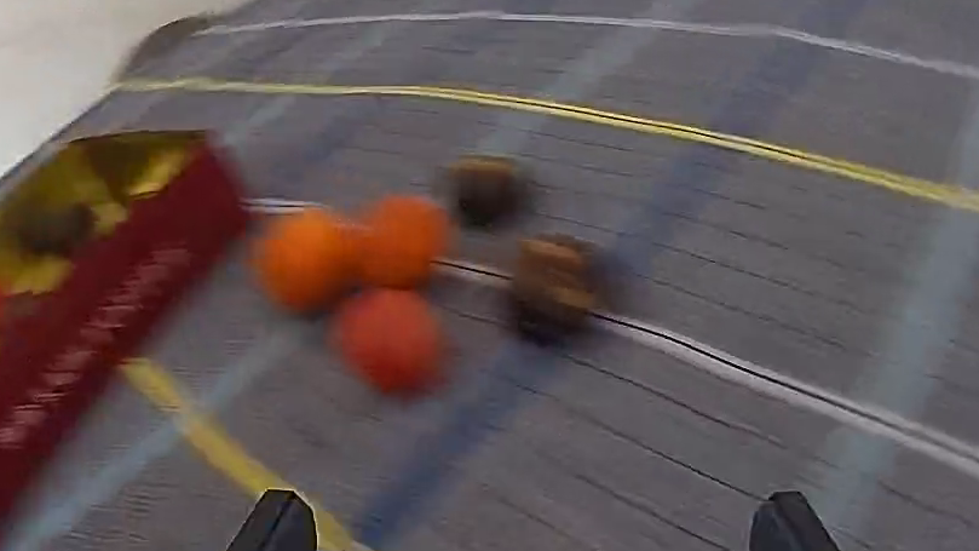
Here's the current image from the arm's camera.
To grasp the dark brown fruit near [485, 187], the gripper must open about 3.0 centimeters.
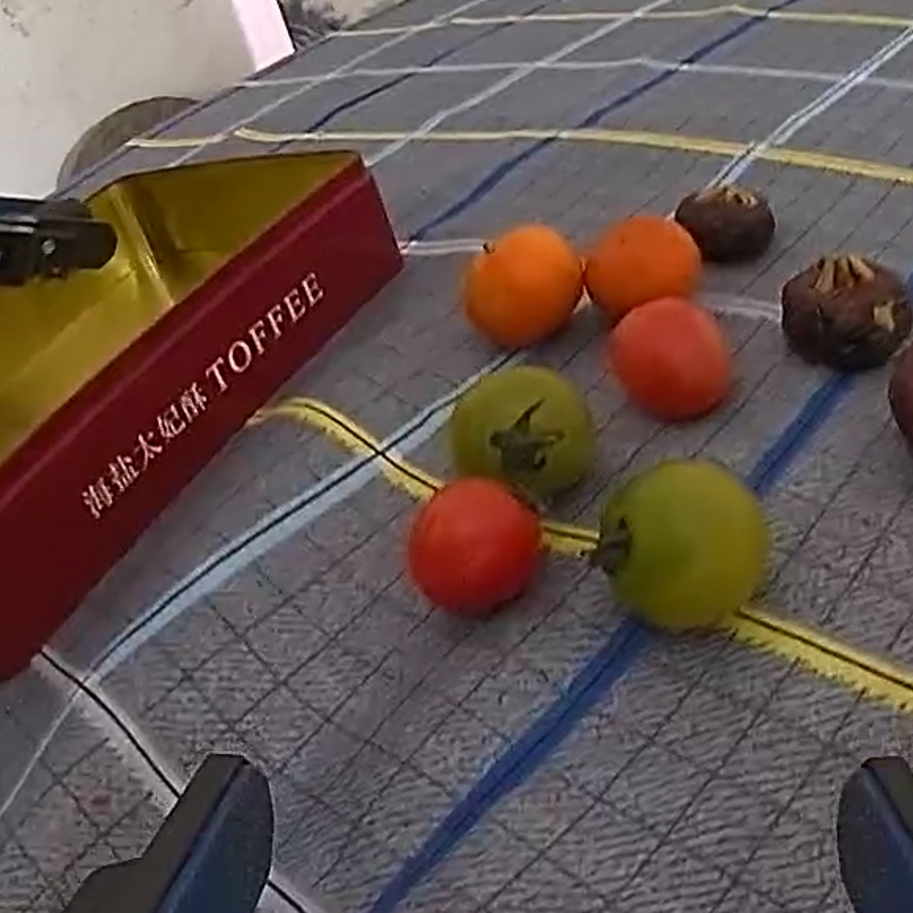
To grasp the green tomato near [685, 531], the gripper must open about 3.6 centimeters.
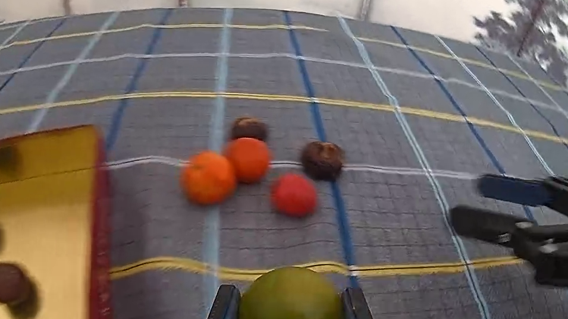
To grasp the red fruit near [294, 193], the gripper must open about 3.4 centimeters.
